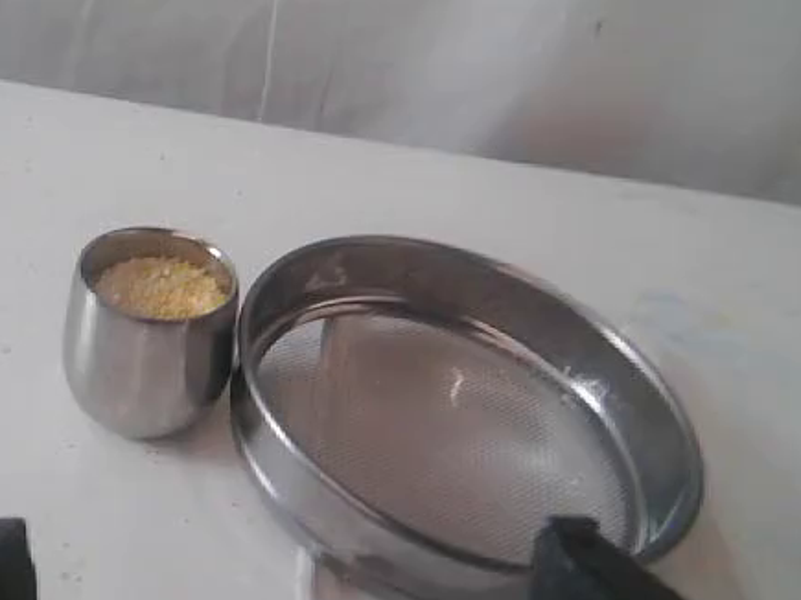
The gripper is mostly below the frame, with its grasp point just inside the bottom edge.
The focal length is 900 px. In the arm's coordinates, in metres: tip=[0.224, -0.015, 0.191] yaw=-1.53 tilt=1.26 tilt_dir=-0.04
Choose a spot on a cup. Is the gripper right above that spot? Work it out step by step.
Cup: at (148, 365)
Spot straight below the gripper: below the image
Offset right in the image ≈ -0.018 m
Offset up in the image ≈ 0.210 m
Image right, in the arm's axes = (cos(yaw), sin(yaw)) = (cos(-1.53), sin(-1.53)) = (0.041, -0.999)
Image up, in the arm's axes = (-sin(yaw), cos(yaw)) = (0.999, 0.041)
Move = offset right × image right + offset up × image up = -0.018 × (0.041, -0.999) + 0.210 × (0.999, 0.041) = (0.209, 0.027) m
Goal = tip + move = (0.224, -0.015) + (0.209, 0.027) = (0.433, 0.012) m
Distance to move = √(0.209² + 0.027²) = 0.211 m
Lined up (within 0.02 m)? 0.211 ≥ 0.02, so no
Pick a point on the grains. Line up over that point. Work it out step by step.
Grains: at (161, 286)
Spot straight below the gripper: below the image
Offset right in the image ≈ -0.019 m
Offset up in the image ≈ 0.256 m
Image right, in the arm's axes = (cos(yaw), sin(yaw)) = (cos(-1.53), sin(-1.53)) = (0.041, -0.999)
Image up, in the arm's axes = (-sin(yaw), cos(yaw)) = (0.999, 0.041)
Move = offset right × image right + offset up × image up = -0.019 × (0.041, -0.999) + 0.256 × (0.999, 0.041) = (0.255, 0.029) m
Goal = tip + move = (0.224, -0.015) + (0.255, 0.029) = (0.479, 0.014) m
Distance to move = √(0.255² + 0.029²) = 0.257 m
Lined up before the move (within 0.02 m)? 0.257 ≥ 0.02, so no
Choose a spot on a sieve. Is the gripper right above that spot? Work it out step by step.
Sieve: at (396, 534)
Spot straight below the gripper: below the image
Offset right in the image ≈ 0.079 m
Offset up in the image ≈ 0.137 m
Image right, in the arm's axes = (cos(yaw), sin(yaw)) = (cos(-1.53), sin(-1.53)) = (0.041, -0.999)
Image up, in the arm's axes = (-sin(yaw), cos(yaw)) = (0.999, 0.041)
Move = offset right × image right + offset up × image up = 0.079 × (0.041, -0.999) + 0.137 × (0.999, 0.041) = (0.140, -0.073) m
Goal = tip + move = (0.224, -0.015) + (0.140, -0.073) = (0.364, -0.088) m
Distance to move = √(0.140² + (-0.073)²) = 0.158 m
Lined up (within 0.02 m)? 0.158 ≥ 0.02, so no
